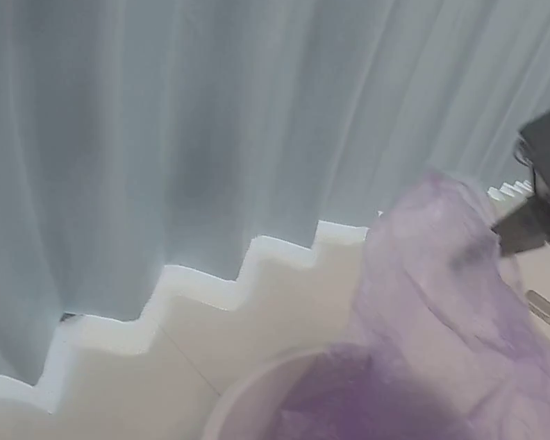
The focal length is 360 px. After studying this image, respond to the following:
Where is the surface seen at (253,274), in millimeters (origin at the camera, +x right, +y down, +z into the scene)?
(-48, 112, 777)

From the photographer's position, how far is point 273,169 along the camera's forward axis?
0.73m

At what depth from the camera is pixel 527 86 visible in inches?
41.54

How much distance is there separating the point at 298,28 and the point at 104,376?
619 mm

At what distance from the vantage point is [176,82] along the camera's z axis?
1.758 ft

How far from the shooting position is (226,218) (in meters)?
0.64

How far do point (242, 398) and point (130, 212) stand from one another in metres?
0.34

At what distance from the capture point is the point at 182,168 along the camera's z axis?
60.7 centimetres

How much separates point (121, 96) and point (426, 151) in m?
0.76

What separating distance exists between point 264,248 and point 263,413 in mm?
583

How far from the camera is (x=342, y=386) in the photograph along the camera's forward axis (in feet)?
1.00

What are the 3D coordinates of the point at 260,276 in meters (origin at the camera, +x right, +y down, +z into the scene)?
(-0.032, 0.117, 0.775)

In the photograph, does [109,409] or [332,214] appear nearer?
[109,409]

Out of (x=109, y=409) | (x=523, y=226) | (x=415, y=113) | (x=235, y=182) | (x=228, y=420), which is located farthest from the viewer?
(x=415, y=113)

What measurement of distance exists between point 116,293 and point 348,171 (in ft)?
1.74

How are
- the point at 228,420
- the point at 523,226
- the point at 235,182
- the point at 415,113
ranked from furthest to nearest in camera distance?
1. the point at 415,113
2. the point at 235,182
3. the point at 228,420
4. the point at 523,226

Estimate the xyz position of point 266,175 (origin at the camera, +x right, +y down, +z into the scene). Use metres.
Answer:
(-0.017, -0.083, 0.717)

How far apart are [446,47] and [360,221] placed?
469 millimetres

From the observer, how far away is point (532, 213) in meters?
0.19

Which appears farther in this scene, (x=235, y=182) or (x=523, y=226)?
(x=235, y=182)

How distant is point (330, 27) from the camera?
2.025 ft

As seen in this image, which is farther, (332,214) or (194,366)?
(332,214)

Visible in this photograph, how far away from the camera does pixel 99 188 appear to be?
467 millimetres
